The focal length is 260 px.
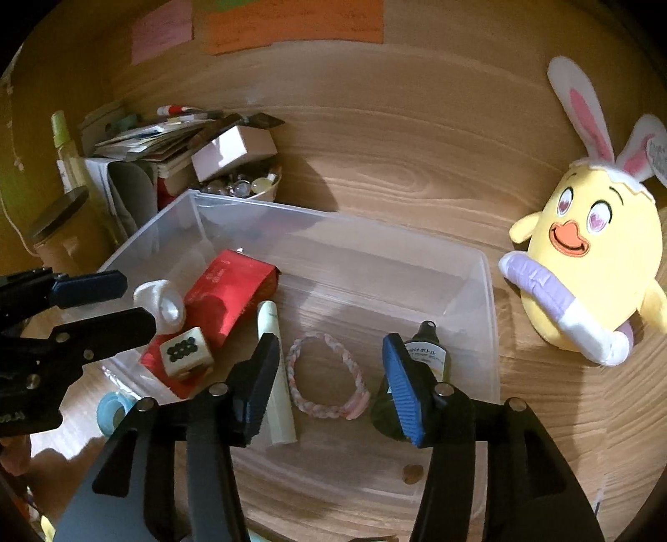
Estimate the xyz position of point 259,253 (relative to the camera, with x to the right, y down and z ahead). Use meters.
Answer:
(-0.064, -0.022, 0.230)

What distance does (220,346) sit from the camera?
16.4 cm

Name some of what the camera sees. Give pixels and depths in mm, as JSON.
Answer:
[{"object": "small dark bottle", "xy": [425, 355], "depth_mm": 137}]

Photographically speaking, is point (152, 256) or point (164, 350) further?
point (152, 256)

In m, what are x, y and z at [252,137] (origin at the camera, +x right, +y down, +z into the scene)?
(-0.080, -0.145, 0.232)

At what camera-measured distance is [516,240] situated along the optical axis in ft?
0.777

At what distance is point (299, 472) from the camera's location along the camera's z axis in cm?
12.5

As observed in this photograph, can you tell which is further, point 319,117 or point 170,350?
point 319,117

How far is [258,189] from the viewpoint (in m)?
0.250

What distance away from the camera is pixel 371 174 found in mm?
275

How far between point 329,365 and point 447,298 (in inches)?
4.19

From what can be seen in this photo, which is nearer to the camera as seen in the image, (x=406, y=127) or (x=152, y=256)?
(x=152, y=256)

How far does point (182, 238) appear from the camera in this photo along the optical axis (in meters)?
0.213

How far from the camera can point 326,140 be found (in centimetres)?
26.1

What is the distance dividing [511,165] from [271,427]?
12.59 inches

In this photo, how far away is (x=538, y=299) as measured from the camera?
0.482ft

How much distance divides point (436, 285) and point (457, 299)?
2.1 cm

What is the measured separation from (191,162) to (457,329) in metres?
0.312
